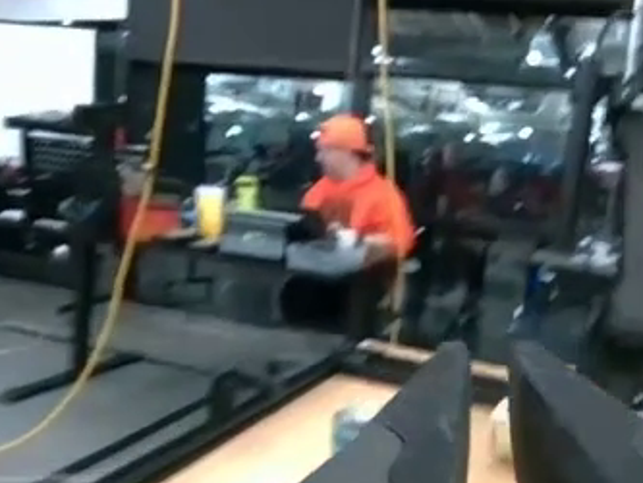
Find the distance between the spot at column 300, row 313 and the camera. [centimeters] About 240.1 cm.
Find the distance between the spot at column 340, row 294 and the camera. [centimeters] About 227.5 cm.
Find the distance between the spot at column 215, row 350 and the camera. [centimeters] About 367.3 cm.
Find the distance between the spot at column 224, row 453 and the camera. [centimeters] About 60.2 cm.
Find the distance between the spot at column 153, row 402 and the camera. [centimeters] About 287.3 cm.
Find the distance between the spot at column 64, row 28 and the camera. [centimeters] About 382.8 cm.
